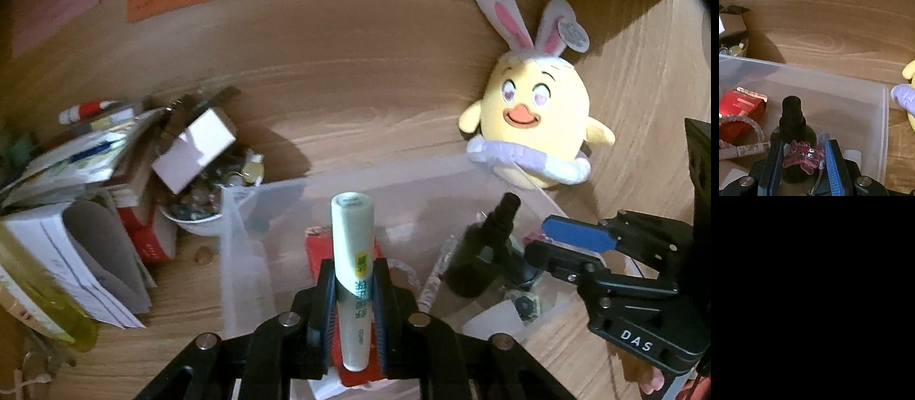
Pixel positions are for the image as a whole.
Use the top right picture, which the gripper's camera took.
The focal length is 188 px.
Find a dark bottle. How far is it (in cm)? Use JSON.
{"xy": [794, 120], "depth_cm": 14.2}
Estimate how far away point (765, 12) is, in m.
0.307
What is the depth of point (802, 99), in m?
0.245
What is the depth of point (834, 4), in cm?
26.7
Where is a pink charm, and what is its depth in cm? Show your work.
Location: (803, 157)
Edges: (801, 170), (809, 143)
Span in the image = sqrt((809 - 801)^2 + (170 - 143)^2) = 28 px
True span ≈ 1.9 cm
Distance = focal length * true span / span in the image = 188 * 1.9 / 28 = 12.8 cm
